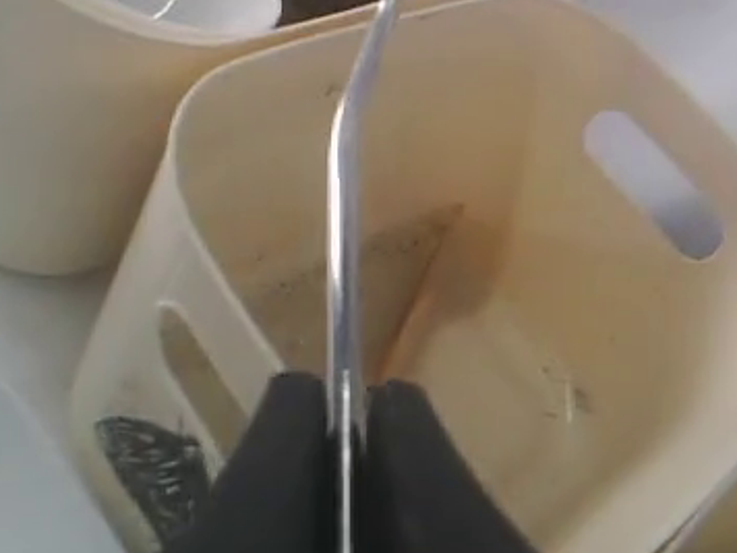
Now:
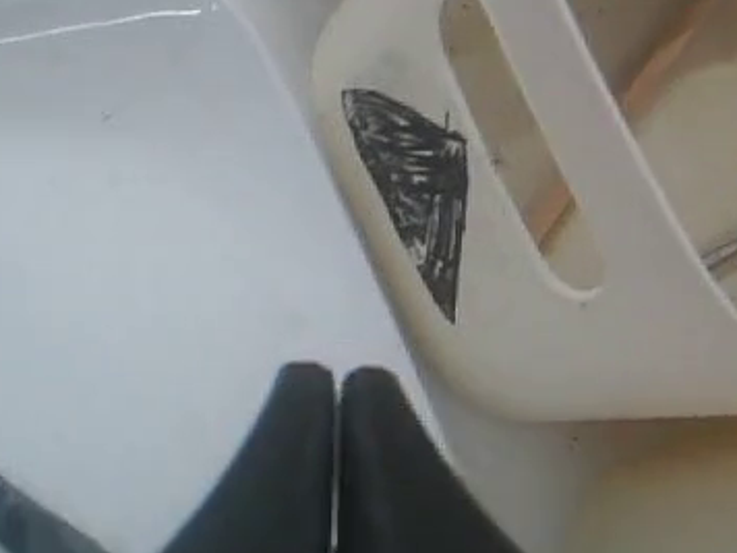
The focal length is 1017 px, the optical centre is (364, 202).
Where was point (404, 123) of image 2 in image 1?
[150, 439]
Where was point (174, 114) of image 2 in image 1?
out of view
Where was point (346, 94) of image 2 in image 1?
[100, 425]
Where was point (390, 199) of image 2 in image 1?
[153, 517]
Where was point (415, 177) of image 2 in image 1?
[168, 488]
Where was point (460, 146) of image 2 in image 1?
[196, 449]
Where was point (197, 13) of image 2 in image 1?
out of view
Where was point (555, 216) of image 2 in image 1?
hidden
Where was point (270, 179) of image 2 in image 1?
[42, 522]
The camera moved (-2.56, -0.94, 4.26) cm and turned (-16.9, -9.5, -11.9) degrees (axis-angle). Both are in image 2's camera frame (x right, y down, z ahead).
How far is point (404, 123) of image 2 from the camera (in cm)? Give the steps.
Same point in image 1: (150, 439)
Lens distortion: small
Without the rotation = (150, 439) rotated by (16.9, 9.5, 11.9) degrees = (312, 105)
Parallax in x = 312 - 404 = -92 px
Pixels from centre = 312 - 364 = -52 px
Depth = (focal length * move right - pixels from centre * move ahead) / parallax = (1017 * (-2.56) - (-52) * 4.26) / (-92) = (-2603.52 - (-221.52)) / (-92) = -2382 / (-92) = 25.9 cm
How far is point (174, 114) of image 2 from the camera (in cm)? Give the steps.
Same point in image 1: out of view, so can't triangulate
Depth by eye ~ 30.0 cm
